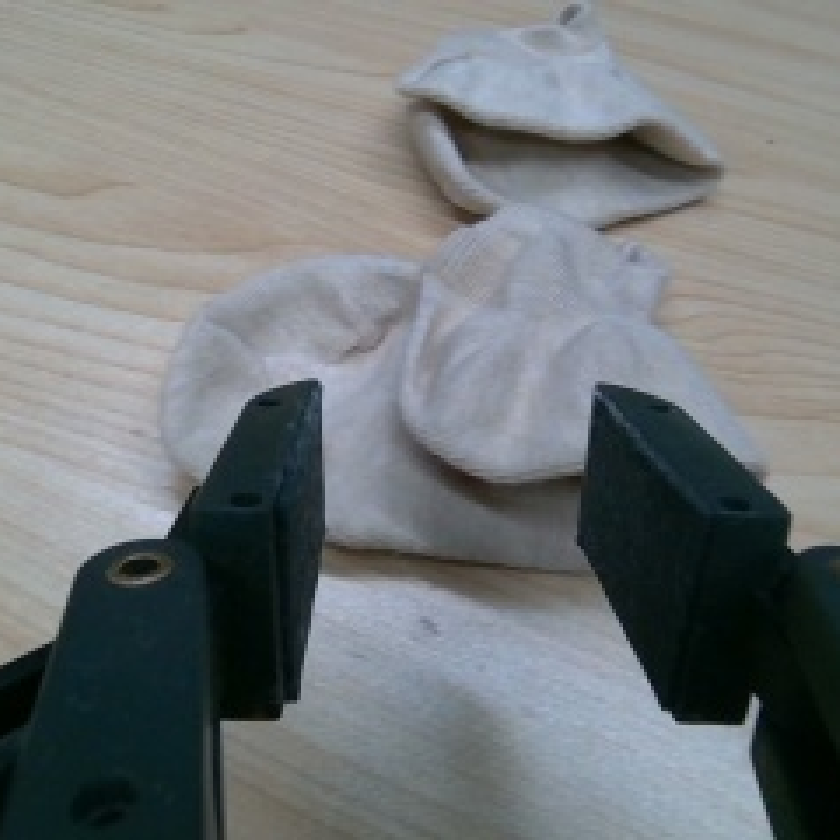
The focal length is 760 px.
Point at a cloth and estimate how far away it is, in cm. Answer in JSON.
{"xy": [540, 131], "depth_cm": 20.3}
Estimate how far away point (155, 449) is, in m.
0.16
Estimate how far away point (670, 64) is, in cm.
27.8
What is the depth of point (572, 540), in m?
0.14
